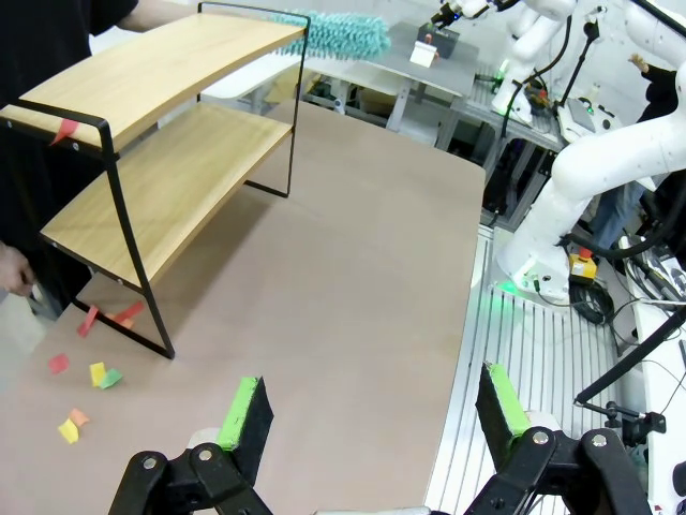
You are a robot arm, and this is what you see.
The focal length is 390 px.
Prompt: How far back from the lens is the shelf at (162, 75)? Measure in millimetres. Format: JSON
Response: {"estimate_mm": 343}

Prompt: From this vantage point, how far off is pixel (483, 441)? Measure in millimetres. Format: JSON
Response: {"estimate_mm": 644}

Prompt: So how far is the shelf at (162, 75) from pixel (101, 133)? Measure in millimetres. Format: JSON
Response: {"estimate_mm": 140}

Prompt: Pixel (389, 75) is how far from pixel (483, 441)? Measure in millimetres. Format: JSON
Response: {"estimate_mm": 1944}

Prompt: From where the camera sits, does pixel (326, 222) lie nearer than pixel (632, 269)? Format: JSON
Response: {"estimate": true}

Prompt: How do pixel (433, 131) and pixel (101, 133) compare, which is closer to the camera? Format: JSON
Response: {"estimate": "pixel (101, 133)"}

